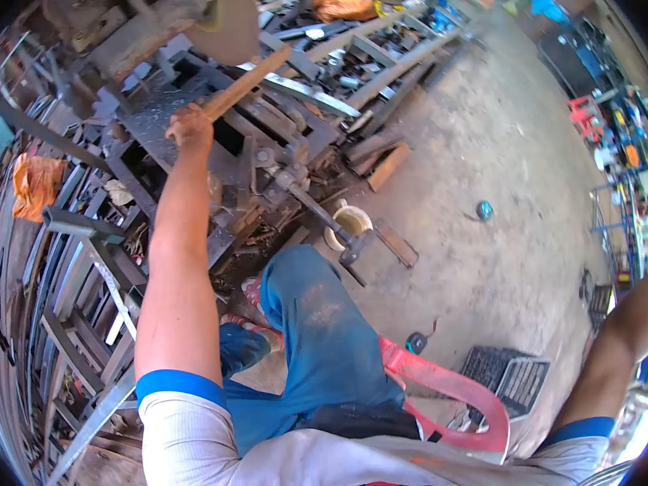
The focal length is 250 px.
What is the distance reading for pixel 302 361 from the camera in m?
0.431

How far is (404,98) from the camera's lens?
3.321ft

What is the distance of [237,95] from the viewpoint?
49.9 cm

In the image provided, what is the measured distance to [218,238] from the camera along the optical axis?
0.651 metres

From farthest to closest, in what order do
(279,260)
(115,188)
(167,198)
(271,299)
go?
(115,188)
(271,299)
(279,260)
(167,198)

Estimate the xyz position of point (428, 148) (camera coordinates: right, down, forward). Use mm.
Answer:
(484, -435, 1015)

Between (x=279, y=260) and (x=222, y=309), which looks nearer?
(x=279, y=260)

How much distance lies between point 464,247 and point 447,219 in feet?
0.510

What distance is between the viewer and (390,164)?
963 mm

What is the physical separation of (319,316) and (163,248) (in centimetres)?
27.1

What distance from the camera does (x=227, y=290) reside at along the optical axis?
837 mm

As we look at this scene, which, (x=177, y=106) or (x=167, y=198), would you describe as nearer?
(x=167, y=198)

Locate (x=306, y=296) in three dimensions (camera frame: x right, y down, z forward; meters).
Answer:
(-0.029, 0.088, 0.403)

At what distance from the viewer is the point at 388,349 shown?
46.8 cm

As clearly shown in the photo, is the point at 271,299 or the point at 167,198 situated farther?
the point at 271,299

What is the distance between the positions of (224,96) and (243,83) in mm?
62

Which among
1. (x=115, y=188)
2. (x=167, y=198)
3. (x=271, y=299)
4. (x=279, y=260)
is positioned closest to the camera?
(x=167, y=198)

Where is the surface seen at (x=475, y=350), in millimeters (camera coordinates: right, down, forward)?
(734, 517, 954)

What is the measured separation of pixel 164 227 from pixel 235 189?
0.282 meters

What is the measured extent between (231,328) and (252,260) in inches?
10.13

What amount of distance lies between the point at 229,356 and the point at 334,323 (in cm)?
38.9

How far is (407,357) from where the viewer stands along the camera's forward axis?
430 mm

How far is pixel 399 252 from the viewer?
3.121ft
